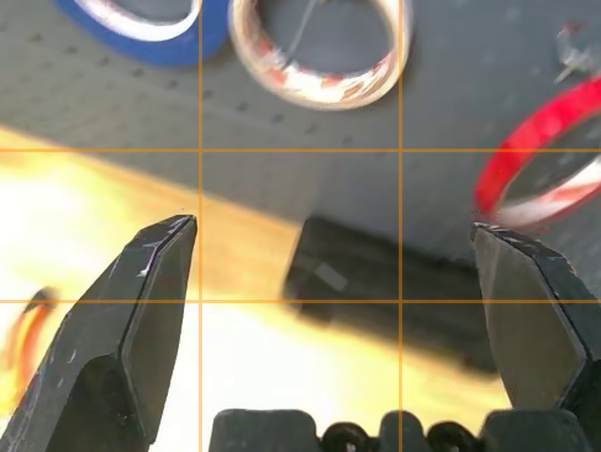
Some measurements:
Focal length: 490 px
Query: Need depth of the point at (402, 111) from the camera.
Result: 277 millimeters
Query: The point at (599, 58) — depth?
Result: 219 millimeters
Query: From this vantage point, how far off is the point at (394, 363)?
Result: 418 millimeters
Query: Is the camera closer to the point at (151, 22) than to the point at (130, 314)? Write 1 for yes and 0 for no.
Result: 0
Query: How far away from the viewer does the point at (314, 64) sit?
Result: 256 millimeters
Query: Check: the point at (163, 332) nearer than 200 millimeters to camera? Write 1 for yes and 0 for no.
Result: 1
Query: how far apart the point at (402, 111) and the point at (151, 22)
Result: 147 millimeters
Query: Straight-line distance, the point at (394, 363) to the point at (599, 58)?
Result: 283 millimeters
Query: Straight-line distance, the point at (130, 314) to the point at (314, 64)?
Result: 203 millimeters
